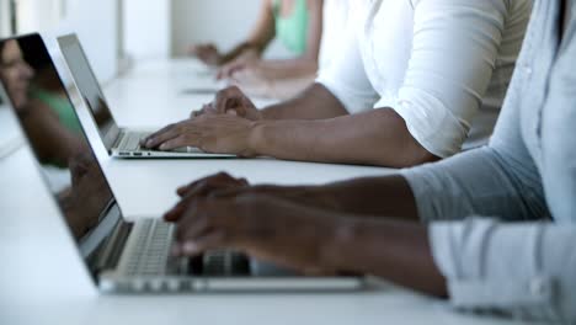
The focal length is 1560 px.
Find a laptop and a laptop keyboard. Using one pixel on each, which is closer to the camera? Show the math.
Laptop: pixel (105, 116), depth ≈ 214.9 cm
Laptop keyboard: pixel (163, 262), depth ≈ 145.9 cm
Depths: 145.9 < 214.9
Closer to the camera: laptop keyboard
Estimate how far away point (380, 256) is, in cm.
139.5
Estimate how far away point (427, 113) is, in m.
1.915
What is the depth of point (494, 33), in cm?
193.5
